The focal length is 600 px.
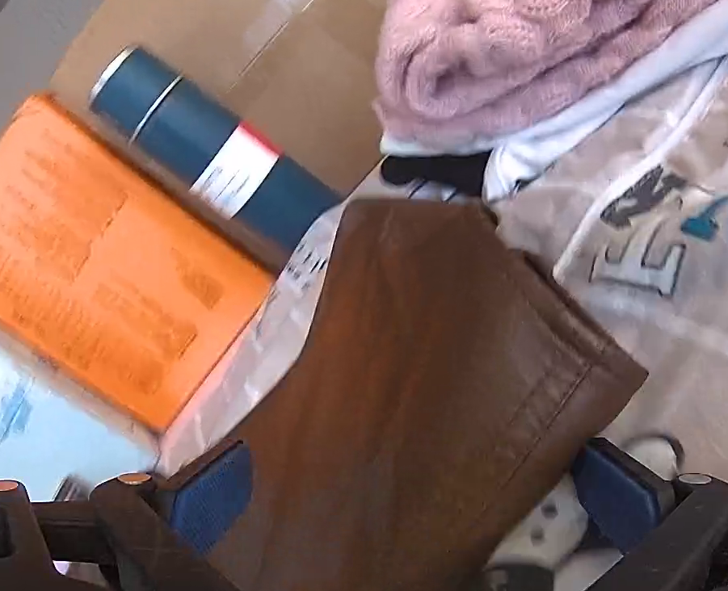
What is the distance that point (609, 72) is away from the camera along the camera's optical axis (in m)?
0.23

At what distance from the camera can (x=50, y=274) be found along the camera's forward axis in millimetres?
499

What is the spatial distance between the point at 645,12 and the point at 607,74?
3.3 centimetres

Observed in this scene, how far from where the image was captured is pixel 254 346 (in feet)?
1.39

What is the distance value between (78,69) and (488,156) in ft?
1.21

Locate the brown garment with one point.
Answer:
(423, 380)

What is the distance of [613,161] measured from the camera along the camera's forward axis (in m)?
0.21

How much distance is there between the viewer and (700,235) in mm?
146

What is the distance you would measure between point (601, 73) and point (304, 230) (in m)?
0.29

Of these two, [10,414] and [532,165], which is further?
[10,414]

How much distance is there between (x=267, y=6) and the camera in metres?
0.46

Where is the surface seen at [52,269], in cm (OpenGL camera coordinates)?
(-28.4, 2.4, -49.8)

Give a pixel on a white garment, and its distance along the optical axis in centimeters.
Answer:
(662,58), 20.7 centimeters

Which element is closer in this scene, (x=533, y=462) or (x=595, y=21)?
(x=533, y=462)

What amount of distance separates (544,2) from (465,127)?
81 millimetres

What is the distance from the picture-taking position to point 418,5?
27.3 cm

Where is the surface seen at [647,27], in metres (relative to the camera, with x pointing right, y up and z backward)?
(0.112, 0.109, -0.207)

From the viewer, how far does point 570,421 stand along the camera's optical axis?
113 mm

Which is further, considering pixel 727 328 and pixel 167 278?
pixel 167 278
